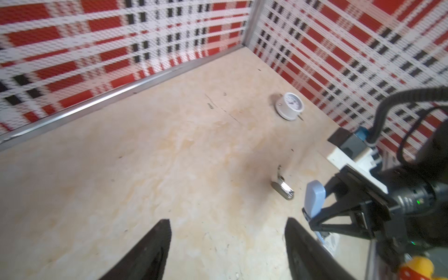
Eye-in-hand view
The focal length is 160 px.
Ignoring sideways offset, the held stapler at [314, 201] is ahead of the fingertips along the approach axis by 4.3 in.
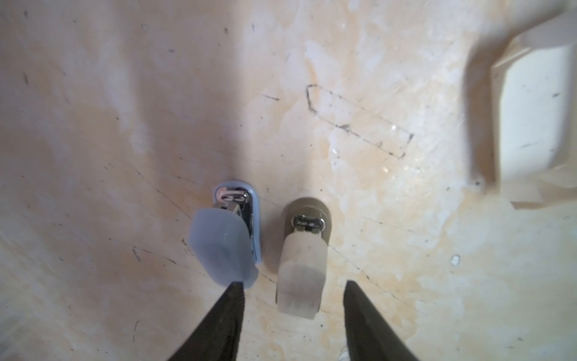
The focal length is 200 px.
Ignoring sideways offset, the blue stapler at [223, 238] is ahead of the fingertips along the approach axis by 0.4 in.
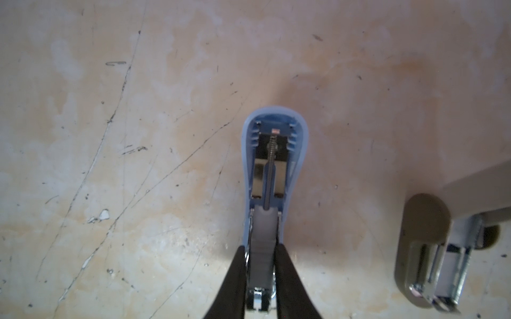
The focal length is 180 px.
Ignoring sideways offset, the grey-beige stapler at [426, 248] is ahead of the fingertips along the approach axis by 0.2 in.
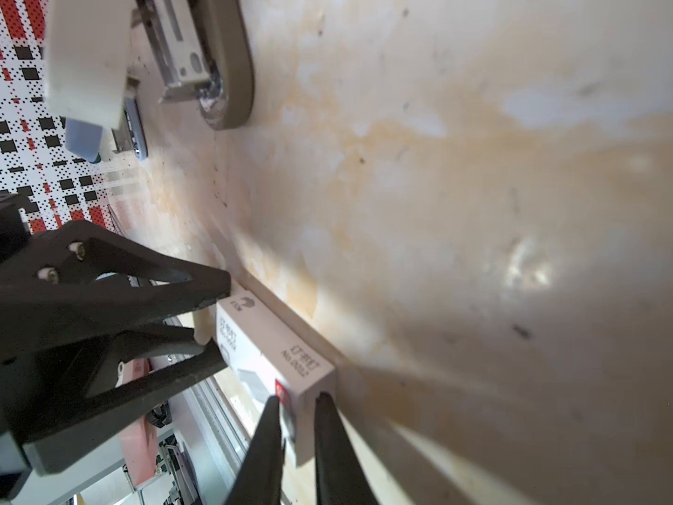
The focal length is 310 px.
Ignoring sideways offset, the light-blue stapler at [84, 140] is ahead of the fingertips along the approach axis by 5.9 in.
